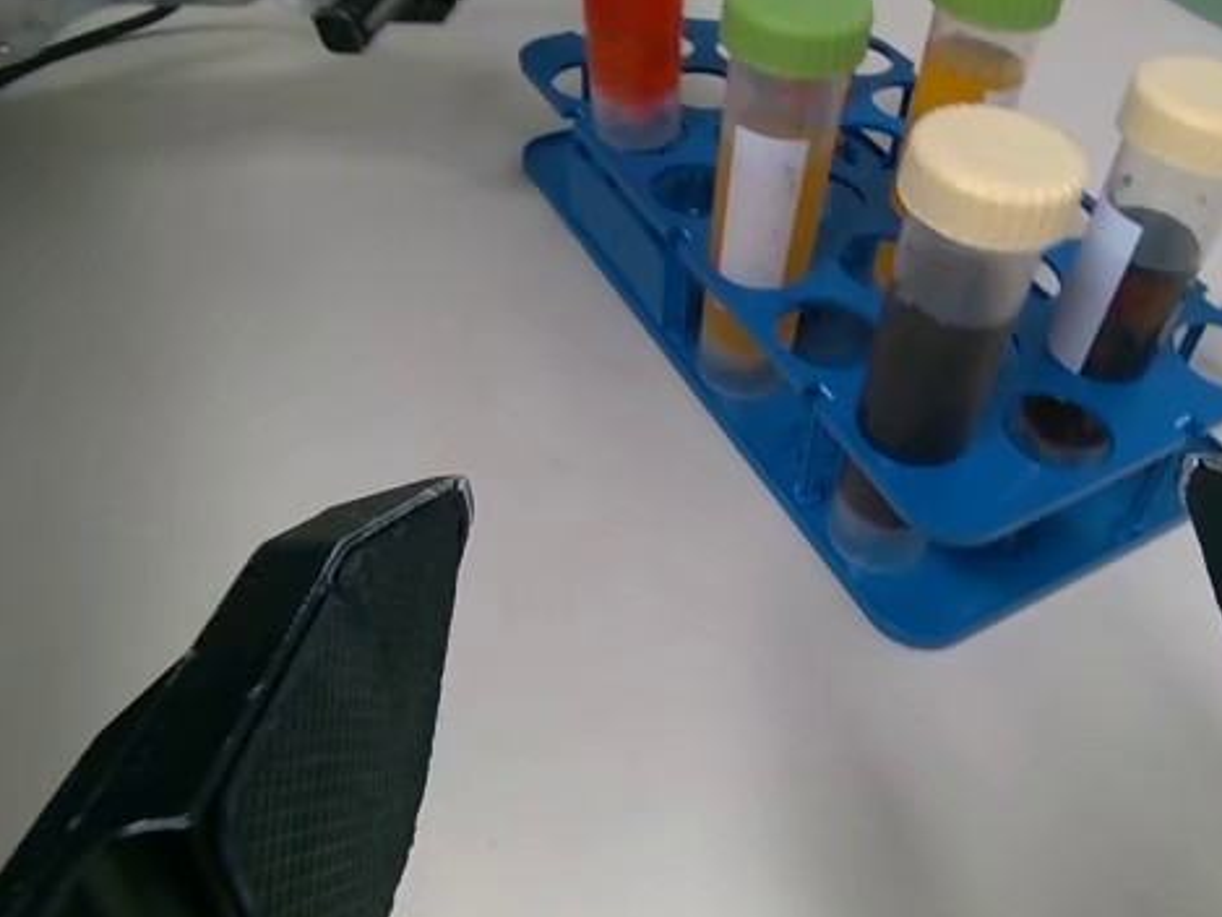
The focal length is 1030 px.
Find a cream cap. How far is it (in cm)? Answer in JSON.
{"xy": [994, 178], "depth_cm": 18.8}
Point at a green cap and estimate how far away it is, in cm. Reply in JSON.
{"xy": [795, 22], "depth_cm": 22.4}
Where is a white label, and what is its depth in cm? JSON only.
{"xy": [1108, 240], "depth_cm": 24.4}
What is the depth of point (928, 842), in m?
0.219
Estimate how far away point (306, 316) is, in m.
0.317
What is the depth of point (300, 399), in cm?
29.3
